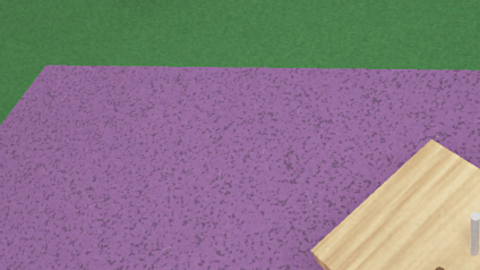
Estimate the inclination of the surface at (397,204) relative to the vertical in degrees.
About 90 degrees.
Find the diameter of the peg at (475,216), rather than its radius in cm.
About 0.4 cm.
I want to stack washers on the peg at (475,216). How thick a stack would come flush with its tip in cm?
About 4.0 cm.
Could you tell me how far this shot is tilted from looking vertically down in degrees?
About 45 degrees.
